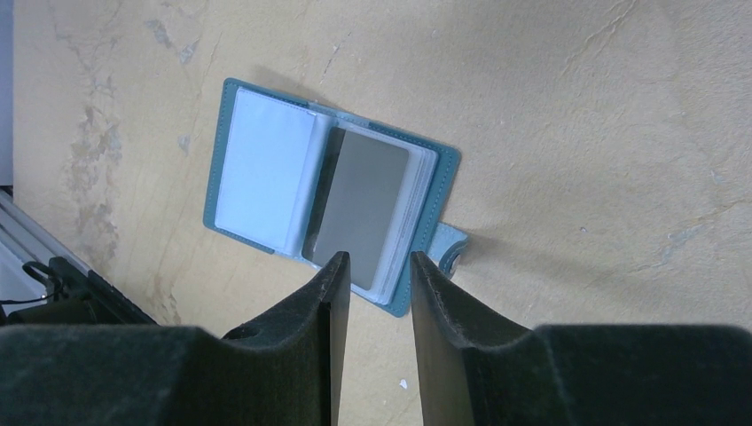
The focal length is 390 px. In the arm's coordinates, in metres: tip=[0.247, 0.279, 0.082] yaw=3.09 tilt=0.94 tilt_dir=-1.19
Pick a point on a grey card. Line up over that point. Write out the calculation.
Grey card: at (360, 200)
Spot straight below the gripper: (445, 238)
Gap right in the image ~ -0.048 m
Gap up in the image ~ 0.021 m
Image right, in the arm's axes = (cos(yaw), sin(yaw)) = (cos(3.09), sin(3.09)) = (-0.999, 0.052)
Image up, in the arm's axes = (-sin(yaw), cos(yaw)) = (-0.052, -0.999)
Move = gap right * image right + gap up * image up = -0.048 * (-0.999, 0.052) + 0.021 * (-0.052, -0.999) = (0.047, -0.023) m
Target = tip + move = (0.247, 0.279) + (0.047, -0.023) = (0.294, 0.256) m
Length of the move = sqrt(0.047**2 + (-0.023)**2) = 0.052 m
Lined up before moving (within 0.02 m)? 0.052 >= 0.02, so no
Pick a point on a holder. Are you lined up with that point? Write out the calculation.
Holder: at (256, 164)
Spot straight below the gripper: (445, 238)
Gap right in the image ~ -0.115 m
Gap up in the image ~ 0.042 m
Image right, in the arm's axes = (cos(yaw), sin(yaw)) = (cos(3.09), sin(3.09)) = (-0.999, 0.052)
Image up, in the arm's axes = (-sin(yaw), cos(yaw)) = (-0.052, -0.999)
Move = gap right * image right + gap up * image up = -0.115 * (-0.999, 0.052) + 0.042 * (-0.052, -0.999) = (0.113, -0.048) m
Target = tip + move = (0.247, 0.279) + (0.113, -0.048) = (0.360, 0.231) m
Length of the move = sqrt(0.113**2 + (-0.048)**2) = 0.123 m
Lined up (within 0.02 m)? 0.123 >= 0.02, so no
